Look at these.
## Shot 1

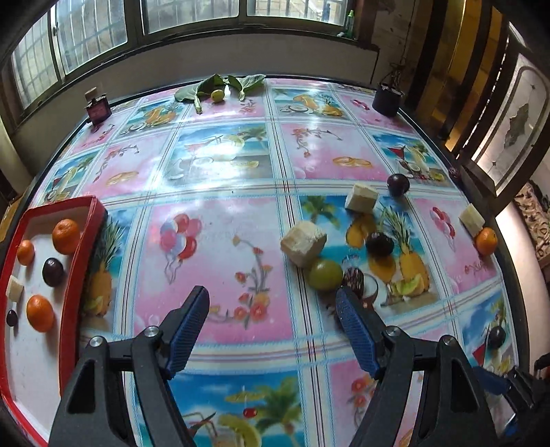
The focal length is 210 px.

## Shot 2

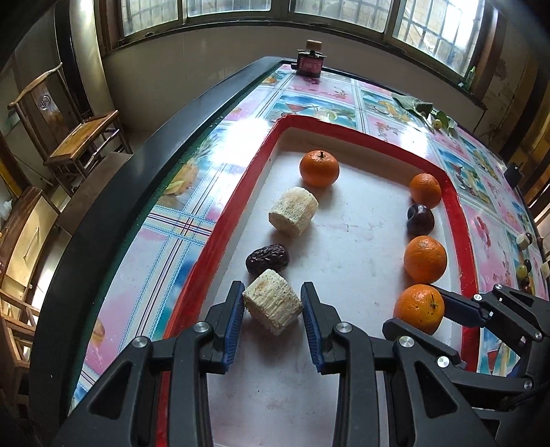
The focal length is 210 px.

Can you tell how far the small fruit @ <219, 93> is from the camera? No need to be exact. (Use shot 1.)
I'd say 0.31 meters.
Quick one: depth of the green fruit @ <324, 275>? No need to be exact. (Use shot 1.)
About 0.14 meters.
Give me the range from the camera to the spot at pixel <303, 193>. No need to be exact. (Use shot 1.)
About 0.21 meters.
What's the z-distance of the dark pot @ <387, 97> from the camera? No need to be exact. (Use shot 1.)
It's about 0.32 meters away.
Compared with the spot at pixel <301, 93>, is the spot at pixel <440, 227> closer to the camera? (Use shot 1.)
yes
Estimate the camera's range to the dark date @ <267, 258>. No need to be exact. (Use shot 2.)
Around 0.13 meters.
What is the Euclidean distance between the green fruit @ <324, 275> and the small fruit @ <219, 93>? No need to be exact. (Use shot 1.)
It's about 0.35 meters.
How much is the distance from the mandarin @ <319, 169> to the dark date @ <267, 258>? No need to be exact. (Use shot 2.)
roughly 0.09 meters
